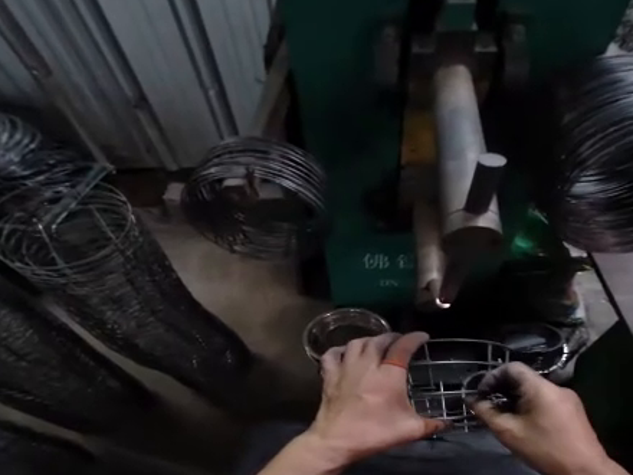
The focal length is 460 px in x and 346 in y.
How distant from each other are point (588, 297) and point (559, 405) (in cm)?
108.8

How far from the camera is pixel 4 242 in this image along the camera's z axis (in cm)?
68.8

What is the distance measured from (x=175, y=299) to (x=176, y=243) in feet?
2.508

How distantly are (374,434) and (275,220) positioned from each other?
1.390ft

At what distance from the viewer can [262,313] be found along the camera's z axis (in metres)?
1.222

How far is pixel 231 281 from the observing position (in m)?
1.353

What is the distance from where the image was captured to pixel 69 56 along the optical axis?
126.3 centimetres

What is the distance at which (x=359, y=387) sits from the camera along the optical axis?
0.314 m

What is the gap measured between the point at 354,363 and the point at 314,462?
100mm

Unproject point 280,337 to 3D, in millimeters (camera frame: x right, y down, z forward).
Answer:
(-95, 333, 1125)

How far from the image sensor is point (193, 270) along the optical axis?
4.640 feet

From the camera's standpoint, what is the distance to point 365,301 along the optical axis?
0.998 m

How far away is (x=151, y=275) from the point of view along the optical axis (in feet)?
2.402

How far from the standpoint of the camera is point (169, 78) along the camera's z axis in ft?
4.202

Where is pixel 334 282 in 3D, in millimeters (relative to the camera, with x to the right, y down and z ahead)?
(38, 127, 969)

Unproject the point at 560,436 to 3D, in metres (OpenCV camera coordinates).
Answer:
(0.157, 0.167, 0.252)
